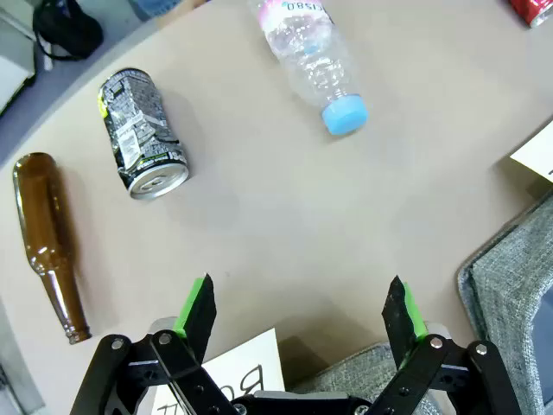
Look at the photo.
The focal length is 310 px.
Q: Need depth of the spot at <96, 287> from the camera. Round it. Tell me briefly.
A: Depth: 22 cm.
Q: How far does the camera sit from the spot at <494, 144>? Round it. Tell me briefly.
A: Looks like 20 cm.
Q: I need to know: is the spot at <489, 377> over 5 cm from the camera? (yes/no)
A: yes
Q: How long would a straight line from the spot at <494, 144> to the spot at <96, 287> be? Round it. Tell me briefly.
A: They're about 34 cm apart.
Q: Give me the range from the camera to the spot at <144, 302>. Round it. Tell me briefly.
A: Close to 22 cm.
